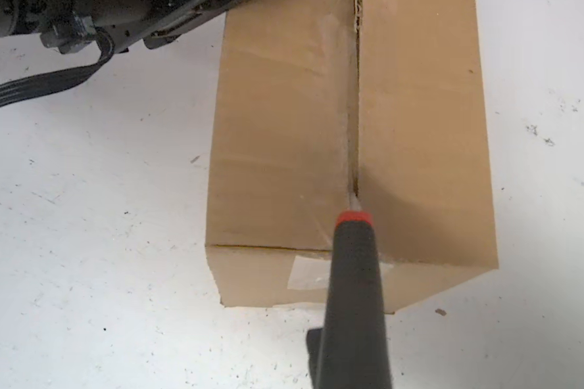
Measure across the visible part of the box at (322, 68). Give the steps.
True span: about 13.0 cm
Edges: (220, 65), (480, 74)
Span in the image = sqrt((480 - 220)^2 + (74 - 65)^2) = 260 px
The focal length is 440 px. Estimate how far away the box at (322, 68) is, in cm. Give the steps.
Depth = focal length * true span / span in the image = 440 * 13.0 / 260 = 22.0 cm
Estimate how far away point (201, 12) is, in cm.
19.8
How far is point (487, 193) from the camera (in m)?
0.210
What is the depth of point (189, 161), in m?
0.349
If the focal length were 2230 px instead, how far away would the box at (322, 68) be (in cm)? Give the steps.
Depth = focal length * true span / span in the image = 2230 * 13.0 / 260 = 111.5 cm
